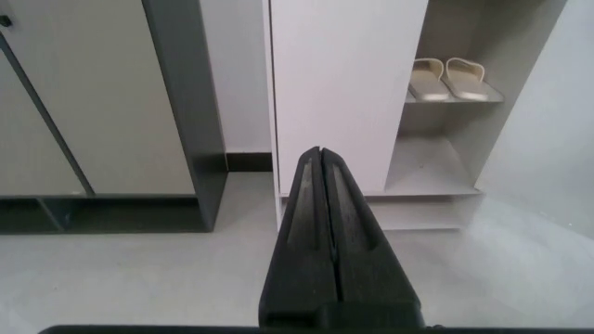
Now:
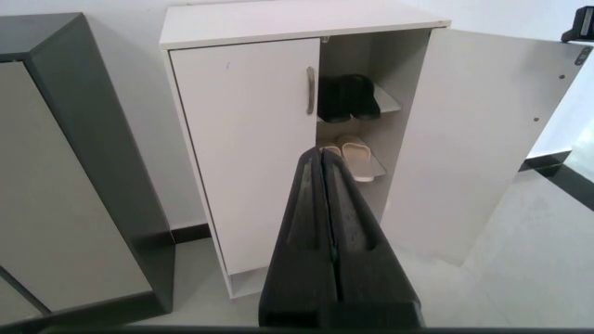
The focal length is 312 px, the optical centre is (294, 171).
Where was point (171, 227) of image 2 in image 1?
[227, 150]
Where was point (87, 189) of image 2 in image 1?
[143, 23]
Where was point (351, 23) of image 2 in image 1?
out of view
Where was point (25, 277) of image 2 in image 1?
[73, 140]
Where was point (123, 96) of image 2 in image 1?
out of view
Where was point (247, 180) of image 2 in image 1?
[328, 51]
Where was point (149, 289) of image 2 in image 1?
[193, 192]
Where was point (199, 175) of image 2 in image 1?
[271, 28]
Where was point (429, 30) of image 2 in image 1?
out of view
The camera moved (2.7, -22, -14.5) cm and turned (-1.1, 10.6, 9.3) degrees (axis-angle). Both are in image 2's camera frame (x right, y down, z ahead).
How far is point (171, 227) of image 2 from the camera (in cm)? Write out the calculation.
In image 1: (227, 150)
Lens distortion: small
Without the rotation = (227, 150) rotated by (1.1, -10.6, -9.3) degrees = (160, 159)
Parallax in y = 159 - 227 = -68 px
Pixels from centre = 159 - 171 = -12 px
Depth = (focal length * move down - pixels from centre * move ahead) / parallax = (312 * (-22) - (-12) * (-14.5)) / (-68) = (-6864 - 174) / (-68) = -7038 / (-68) = 103.5 cm
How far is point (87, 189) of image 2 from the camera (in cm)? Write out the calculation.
In image 1: (143, 23)
Lens distortion: small
Without the rotation = (143, 23) rotated by (1.1, -10.6, -9.3) degrees = (35, 31)
Parallax in y = 31 - 189 = -158 px
Pixels from centre = 31 - 171 = -140 px
Depth = (focal length * move down - pixels from centre * move ahead) / parallax = (312 * (-22) - (-140) * (-14.5)) / (-158) = (-6864 - 2030) / (-158) = -8894 / (-158) = 56.3 cm
